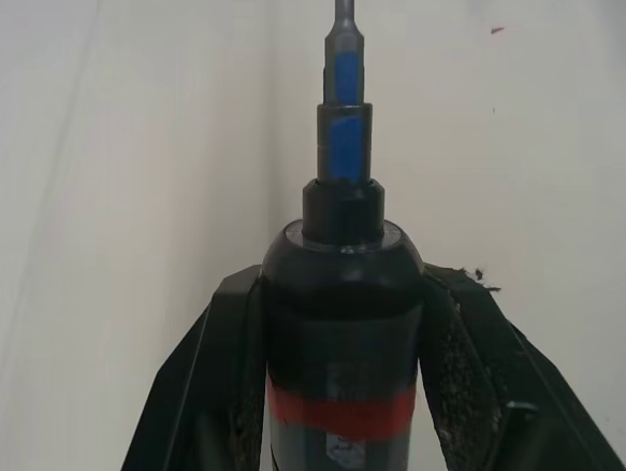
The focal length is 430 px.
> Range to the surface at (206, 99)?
8.8 in, roughly.
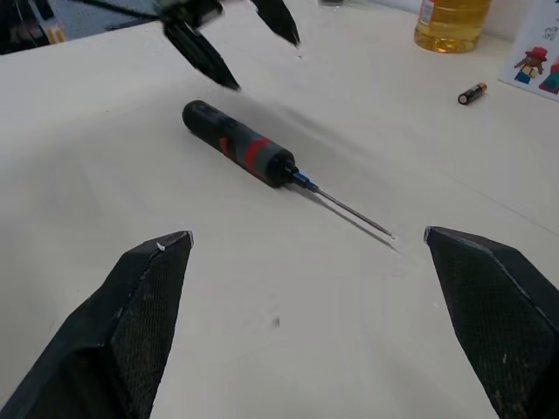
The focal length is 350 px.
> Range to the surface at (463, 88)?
17.8 in, roughly.
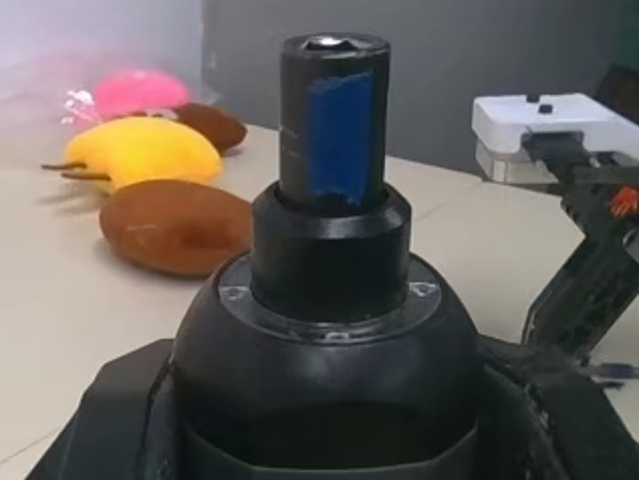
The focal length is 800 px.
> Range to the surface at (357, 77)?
2.9 in, roughly.
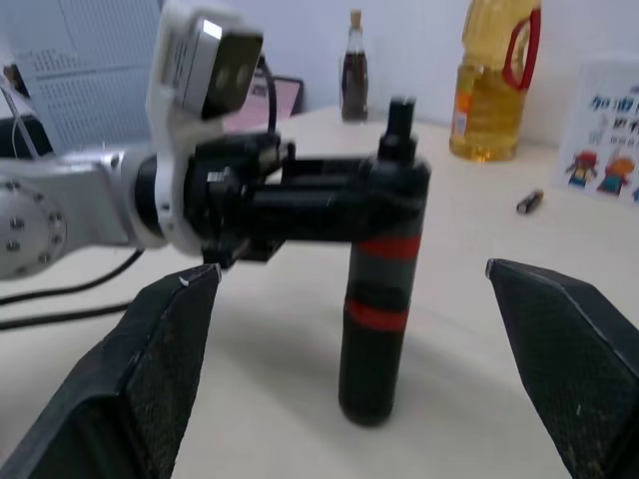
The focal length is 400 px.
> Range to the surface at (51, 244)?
8.0 in, roughly.
